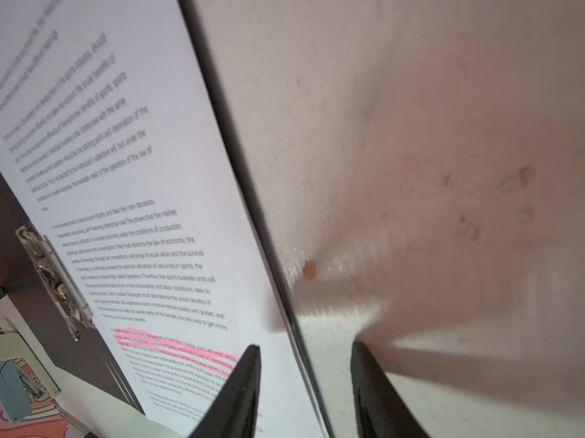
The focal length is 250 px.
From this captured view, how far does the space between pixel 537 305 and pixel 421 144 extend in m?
0.049

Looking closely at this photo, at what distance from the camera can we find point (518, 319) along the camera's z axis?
0.064 meters

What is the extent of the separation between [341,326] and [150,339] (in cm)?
15.7

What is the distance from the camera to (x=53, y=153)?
0.480ft

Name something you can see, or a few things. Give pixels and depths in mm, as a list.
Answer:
- files [136, 190]: 121 mm
- desk [459, 152]: 56 mm

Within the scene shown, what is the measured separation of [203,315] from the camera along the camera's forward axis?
0.137m

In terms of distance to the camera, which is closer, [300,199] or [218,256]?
[300,199]

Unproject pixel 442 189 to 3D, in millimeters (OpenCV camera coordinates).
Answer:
(39, -7, 61)

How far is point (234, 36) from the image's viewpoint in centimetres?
7.1

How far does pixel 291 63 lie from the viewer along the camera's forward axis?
0.219 ft

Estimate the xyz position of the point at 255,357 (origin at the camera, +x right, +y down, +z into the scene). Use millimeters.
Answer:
(-13, 45, 88)

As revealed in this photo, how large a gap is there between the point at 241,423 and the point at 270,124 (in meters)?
0.081

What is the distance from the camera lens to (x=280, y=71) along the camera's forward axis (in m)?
0.069

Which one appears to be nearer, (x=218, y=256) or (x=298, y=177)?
(x=298, y=177)

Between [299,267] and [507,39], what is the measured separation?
80 millimetres

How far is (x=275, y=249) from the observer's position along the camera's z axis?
97 mm

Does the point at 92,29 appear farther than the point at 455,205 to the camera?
Yes

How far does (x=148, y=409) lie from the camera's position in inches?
10.07
